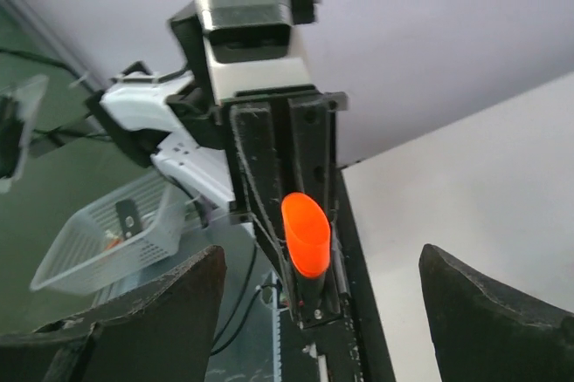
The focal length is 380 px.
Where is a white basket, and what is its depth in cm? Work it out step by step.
Pixel: (83, 265)
Opposite edges: (35, 274), (185, 202)
Apparent size = √((185 − 35)² + (274 − 202)²) = 166 px
Actual size ≈ 36.3 cm
Depth = focal length × actual size / apparent size = 380 × 36.3 / 166 = 83.1 cm
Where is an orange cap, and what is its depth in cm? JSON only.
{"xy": [304, 217], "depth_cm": 15.5}
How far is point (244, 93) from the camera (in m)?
0.219
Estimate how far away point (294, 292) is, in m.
0.212
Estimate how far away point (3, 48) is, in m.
0.624
